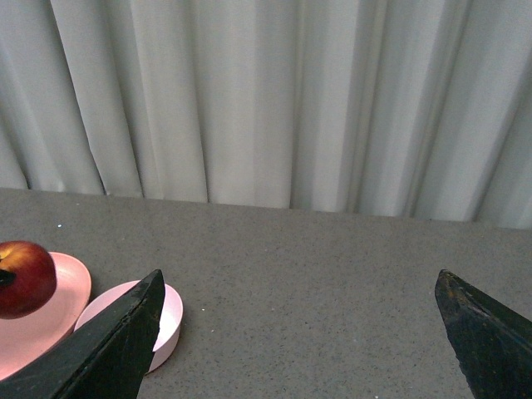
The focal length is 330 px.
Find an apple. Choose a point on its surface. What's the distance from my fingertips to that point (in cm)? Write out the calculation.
Where the fingertips would meet: pixel (292, 277), depth ~ 10.0 cm
Apple: pixel (26, 278), depth ~ 36.3 cm
Ahead = object depth - fingertip depth = 36.3 - 10.0 = 26.3 cm
Right of the fingertips ~ -27.4 cm
Down from the fingertips ~ 6.0 cm
Distance = sqrt(ahead**2 + right**2 + down**2) = sqrt(26.3**2 + (-27.4)**2 + 6.0**2) = 38.5 cm
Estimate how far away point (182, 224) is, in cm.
64.1
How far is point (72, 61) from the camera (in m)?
0.553
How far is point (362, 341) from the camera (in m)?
0.422
